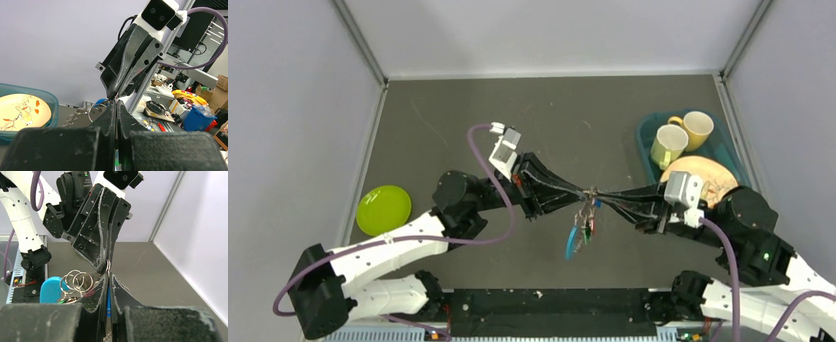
Depth to pixel (15, 257), please. (in inches) Tell me briefly.
Roughly 25.1 inches from the viewpoint.
Between pixel (164, 319) and pixel (205, 192), which is further from where the shot was taken? Answer in a sentence.
It's pixel (205, 192).
Is pixel (22, 199) set back farther from the camera than pixel (152, 176)?
no
How far from the camera would you say pixel (32, 286) is in inches? Tell me briefly.
About 21.1 inches from the camera.
Judging from the image, how far is pixel (205, 192) from pixel (32, 286) in inches? Tell me briefly.
Close to 35.6 inches.
